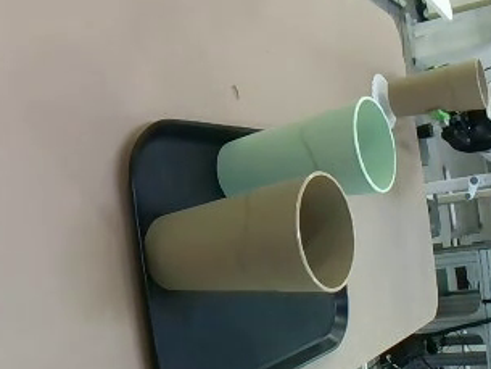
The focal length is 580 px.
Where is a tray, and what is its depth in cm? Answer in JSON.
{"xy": [219, 344], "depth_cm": 54.8}
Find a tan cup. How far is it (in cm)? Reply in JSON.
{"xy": [280, 236], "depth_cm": 38.7}
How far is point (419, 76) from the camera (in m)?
0.93
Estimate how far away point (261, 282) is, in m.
0.42
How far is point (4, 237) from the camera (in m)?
0.37
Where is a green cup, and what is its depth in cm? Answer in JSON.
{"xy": [345, 142], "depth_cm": 47.7}
